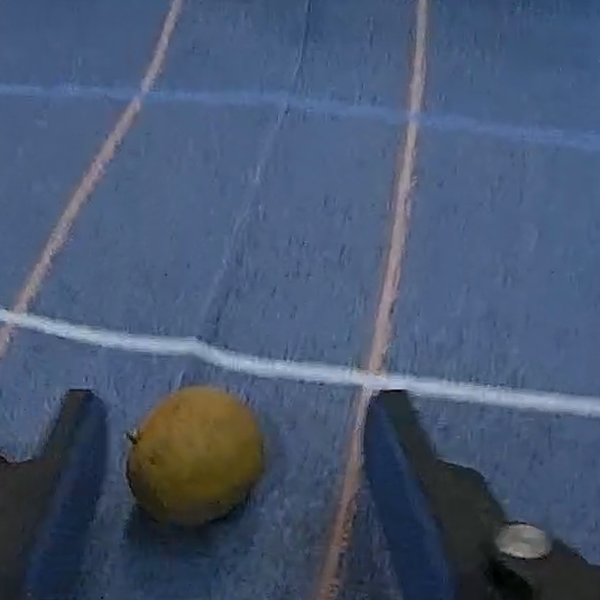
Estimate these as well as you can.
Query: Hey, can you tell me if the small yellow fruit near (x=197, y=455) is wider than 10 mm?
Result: Yes
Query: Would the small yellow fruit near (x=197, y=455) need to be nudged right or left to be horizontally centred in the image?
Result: Right
